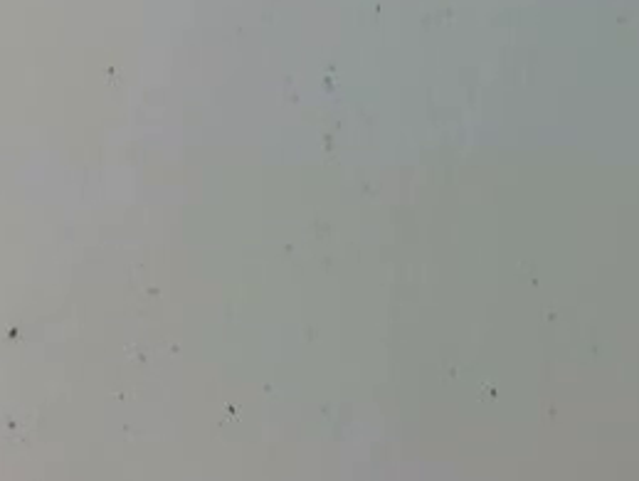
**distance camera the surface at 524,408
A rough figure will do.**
Approximately 28 cm

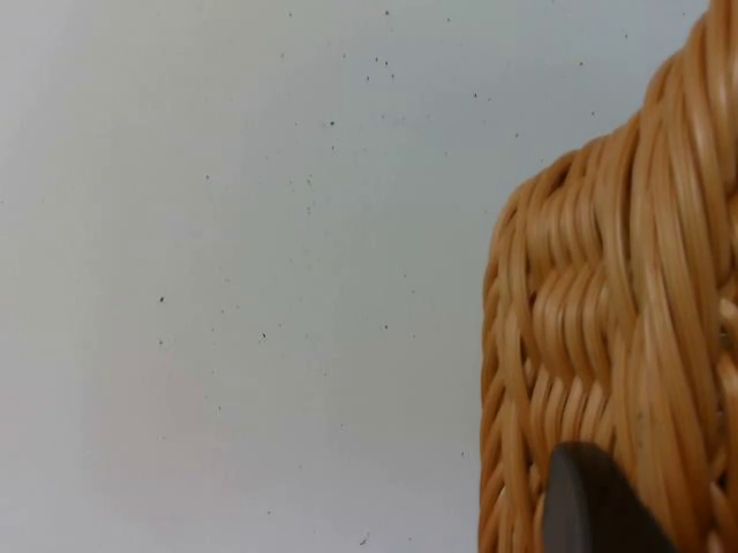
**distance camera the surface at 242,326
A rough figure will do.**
Approximately 26 cm

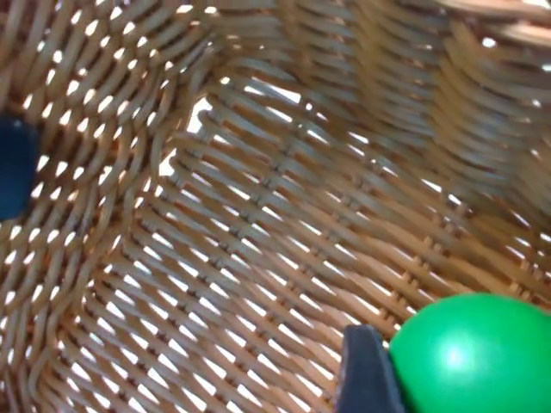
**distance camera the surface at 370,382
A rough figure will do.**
Approximately 9 cm

